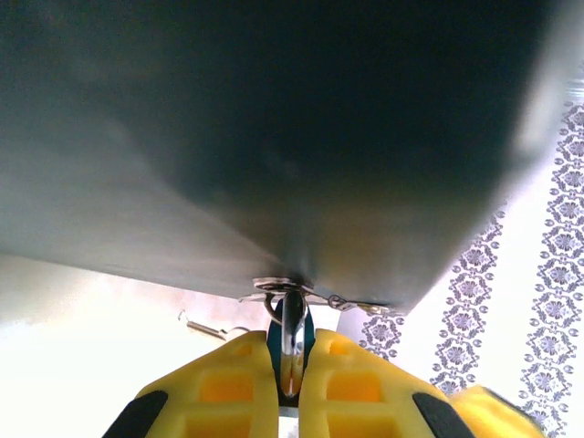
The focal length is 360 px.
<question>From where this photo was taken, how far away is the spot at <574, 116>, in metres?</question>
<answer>around 0.667 m</answer>
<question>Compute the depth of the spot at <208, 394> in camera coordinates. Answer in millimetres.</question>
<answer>around 69 mm</answer>
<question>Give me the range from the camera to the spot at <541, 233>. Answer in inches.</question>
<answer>around 25.0 in</answer>
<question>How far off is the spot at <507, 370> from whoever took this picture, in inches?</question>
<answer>around 23.5 in</answer>
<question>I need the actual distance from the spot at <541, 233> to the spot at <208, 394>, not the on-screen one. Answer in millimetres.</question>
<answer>around 737 mm</answer>
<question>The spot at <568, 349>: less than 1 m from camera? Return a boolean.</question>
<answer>true</answer>
